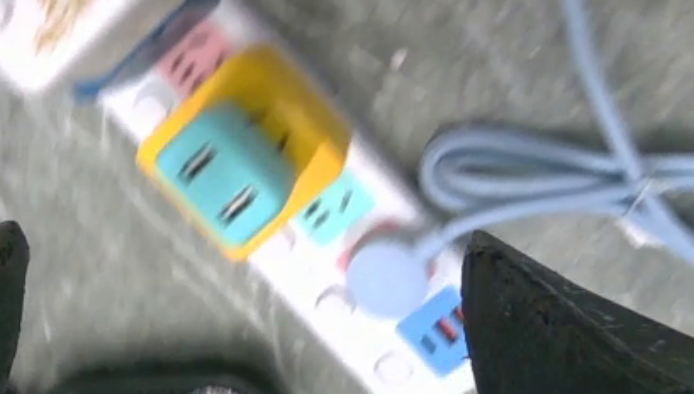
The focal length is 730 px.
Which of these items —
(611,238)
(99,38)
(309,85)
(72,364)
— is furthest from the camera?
(72,364)

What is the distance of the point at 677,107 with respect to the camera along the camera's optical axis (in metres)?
0.341

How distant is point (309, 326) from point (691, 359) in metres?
0.307

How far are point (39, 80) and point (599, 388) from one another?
17.8 centimetres

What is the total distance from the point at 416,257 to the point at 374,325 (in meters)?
0.046

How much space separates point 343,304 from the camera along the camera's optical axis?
1.135 ft

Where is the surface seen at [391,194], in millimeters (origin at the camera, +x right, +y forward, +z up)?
(19, 331, 1)

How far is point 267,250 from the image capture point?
0.341 m

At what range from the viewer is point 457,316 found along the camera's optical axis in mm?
346

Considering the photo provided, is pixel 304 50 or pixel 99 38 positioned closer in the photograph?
pixel 99 38

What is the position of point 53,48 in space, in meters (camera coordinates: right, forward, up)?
(-0.087, 0.206, 0.044)

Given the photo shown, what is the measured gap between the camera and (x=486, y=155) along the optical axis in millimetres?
350

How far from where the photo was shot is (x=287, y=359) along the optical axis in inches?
15.50

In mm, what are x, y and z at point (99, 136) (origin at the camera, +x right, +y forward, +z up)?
(-128, 366, 31)

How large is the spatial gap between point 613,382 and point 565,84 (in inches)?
10.72

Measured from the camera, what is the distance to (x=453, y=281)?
341 mm

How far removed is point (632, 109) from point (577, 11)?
54 mm

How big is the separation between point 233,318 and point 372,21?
0.559 ft

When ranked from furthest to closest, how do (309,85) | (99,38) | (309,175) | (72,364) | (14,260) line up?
(72,364) → (309,85) → (309,175) → (99,38) → (14,260)

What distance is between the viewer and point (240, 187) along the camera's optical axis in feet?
0.796

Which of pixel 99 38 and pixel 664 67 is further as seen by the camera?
pixel 664 67

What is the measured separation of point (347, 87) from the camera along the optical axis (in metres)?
0.349
